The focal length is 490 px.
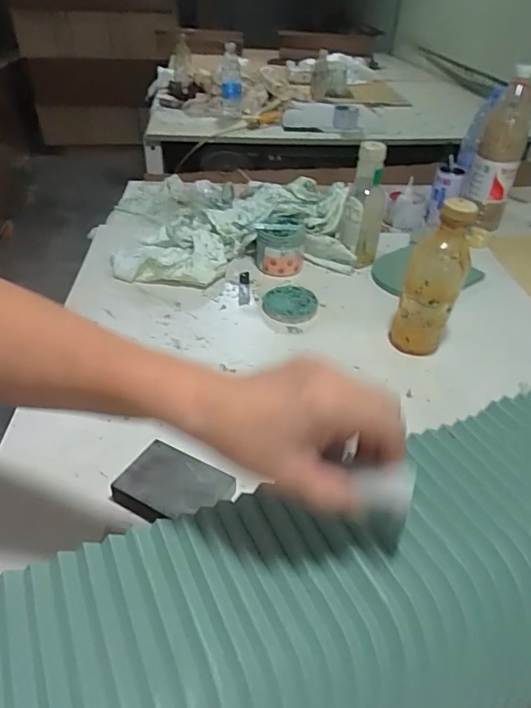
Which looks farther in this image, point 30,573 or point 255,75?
point 255,75

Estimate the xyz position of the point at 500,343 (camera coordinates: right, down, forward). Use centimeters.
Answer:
(35.2, -1.6, 72.8)

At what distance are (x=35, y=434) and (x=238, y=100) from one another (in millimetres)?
1452

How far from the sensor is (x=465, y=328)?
2.455 feet

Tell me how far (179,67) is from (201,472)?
179.9cm

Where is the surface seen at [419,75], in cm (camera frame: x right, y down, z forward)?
(74.1, -134.1, 233.9)

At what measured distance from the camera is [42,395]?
317mm

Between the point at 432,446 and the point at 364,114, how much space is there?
1.596 meters

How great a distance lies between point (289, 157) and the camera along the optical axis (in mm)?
1567

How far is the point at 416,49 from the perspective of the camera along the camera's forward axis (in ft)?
7.958

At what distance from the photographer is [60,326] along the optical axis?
0.312 metres

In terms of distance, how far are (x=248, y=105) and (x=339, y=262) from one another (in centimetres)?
111.7

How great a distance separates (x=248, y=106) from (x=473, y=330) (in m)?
1.312

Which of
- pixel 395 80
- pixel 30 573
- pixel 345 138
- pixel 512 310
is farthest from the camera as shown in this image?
pixel 395 80

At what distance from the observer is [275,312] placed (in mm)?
738

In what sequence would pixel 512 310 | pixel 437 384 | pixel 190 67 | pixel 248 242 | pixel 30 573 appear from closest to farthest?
pixel 30 573 < pixel 437 384 < pixel 512 310 < pixel 248 242 < pixel 190 67

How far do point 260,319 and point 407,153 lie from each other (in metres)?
1.106

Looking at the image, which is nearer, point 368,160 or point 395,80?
point 368,160

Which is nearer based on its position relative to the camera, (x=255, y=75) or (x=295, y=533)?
(x=295, y=533)

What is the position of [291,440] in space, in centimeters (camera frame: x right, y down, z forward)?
(1.4, 4.8, 26.9)

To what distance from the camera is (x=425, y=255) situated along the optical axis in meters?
0.621

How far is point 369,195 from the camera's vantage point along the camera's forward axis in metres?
0.814

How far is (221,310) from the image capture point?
0.751m
